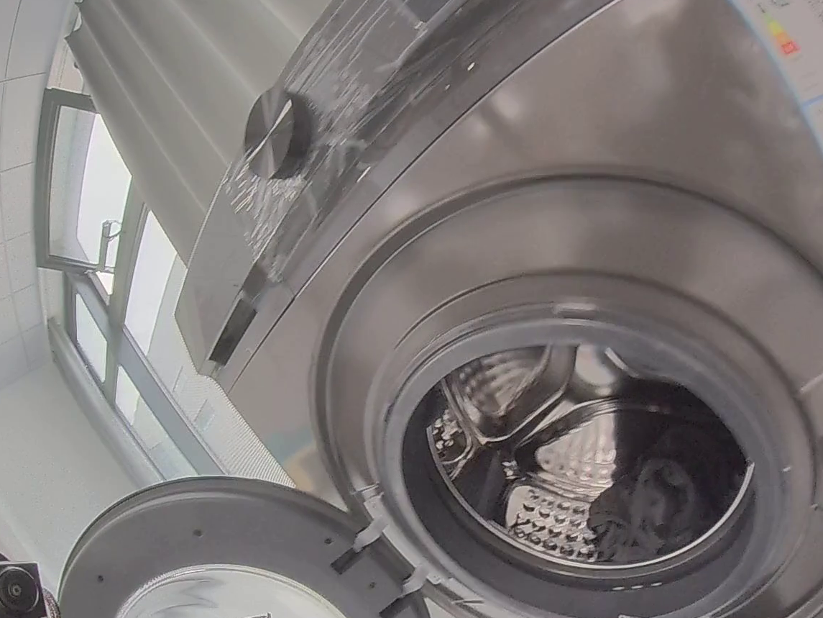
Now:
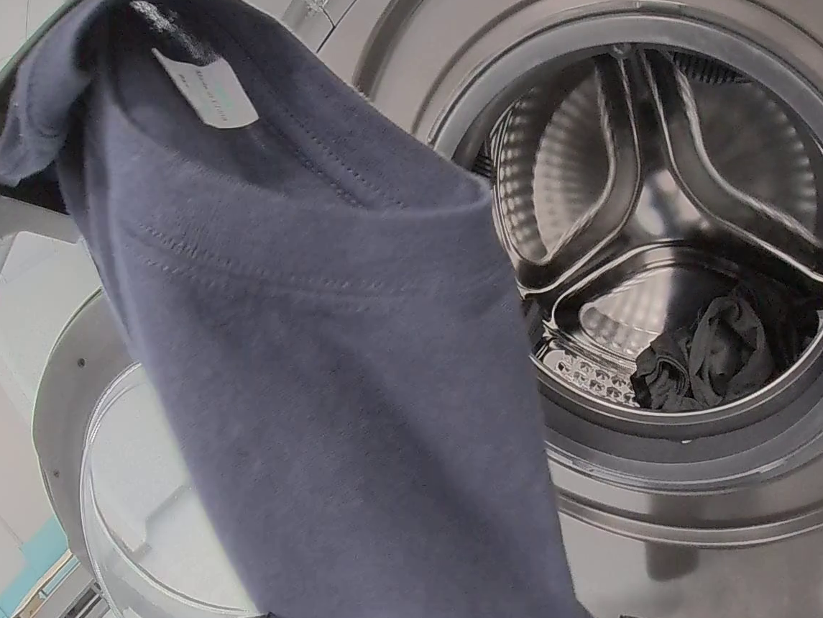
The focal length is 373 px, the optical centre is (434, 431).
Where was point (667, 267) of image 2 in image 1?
[608, 413]
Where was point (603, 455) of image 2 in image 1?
[564, 616]
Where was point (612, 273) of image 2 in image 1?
[561, 422]
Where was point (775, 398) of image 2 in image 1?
[702, 554]
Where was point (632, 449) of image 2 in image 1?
[590, 604]
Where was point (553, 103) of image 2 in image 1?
hidden
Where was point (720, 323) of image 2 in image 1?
[656, 479]
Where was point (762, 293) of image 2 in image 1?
[692, 436]
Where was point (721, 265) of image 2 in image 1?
[655, 408]
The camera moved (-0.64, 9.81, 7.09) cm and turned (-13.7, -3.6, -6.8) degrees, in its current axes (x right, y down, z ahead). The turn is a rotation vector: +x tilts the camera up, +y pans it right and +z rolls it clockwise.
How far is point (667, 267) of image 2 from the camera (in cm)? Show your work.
Match in image 1: (608, 413)
Lens distortion: too large to triangulate
Depth ≈ 40.9 cm
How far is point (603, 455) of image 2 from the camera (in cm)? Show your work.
Match in image 1: (564, 616)
Lens distortion: too large to triangulate
Depth ≈ 30.7 cm
